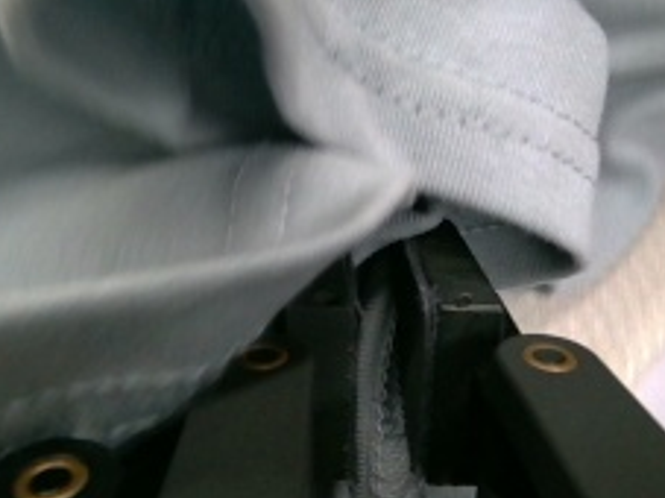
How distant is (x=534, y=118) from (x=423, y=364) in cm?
3.7

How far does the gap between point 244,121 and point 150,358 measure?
0.115 feet

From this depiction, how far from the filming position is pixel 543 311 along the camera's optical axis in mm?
108

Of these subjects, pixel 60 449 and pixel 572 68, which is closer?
pixel 60 449

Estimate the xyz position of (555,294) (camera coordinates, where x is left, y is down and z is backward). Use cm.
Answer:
(-3.8, 0.8, -11.1)

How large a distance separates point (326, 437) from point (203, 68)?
50mm

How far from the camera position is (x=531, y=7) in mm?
90

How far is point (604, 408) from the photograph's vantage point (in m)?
0.065

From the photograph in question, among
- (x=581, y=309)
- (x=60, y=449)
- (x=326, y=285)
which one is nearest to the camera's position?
(x=60, y=449)

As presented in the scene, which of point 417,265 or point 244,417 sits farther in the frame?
point 417,265

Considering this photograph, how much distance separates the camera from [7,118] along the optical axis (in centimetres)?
8.5

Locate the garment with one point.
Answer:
(121, 235)

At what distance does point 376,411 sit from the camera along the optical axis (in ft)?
0.283

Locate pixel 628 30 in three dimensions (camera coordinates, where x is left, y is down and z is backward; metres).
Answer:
(-0.062, -0.046, -0.135)

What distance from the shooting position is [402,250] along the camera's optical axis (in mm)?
87

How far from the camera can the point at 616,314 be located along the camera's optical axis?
12.3cm

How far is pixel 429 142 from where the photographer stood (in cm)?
8.4

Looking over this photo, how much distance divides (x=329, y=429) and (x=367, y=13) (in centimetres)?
5.4
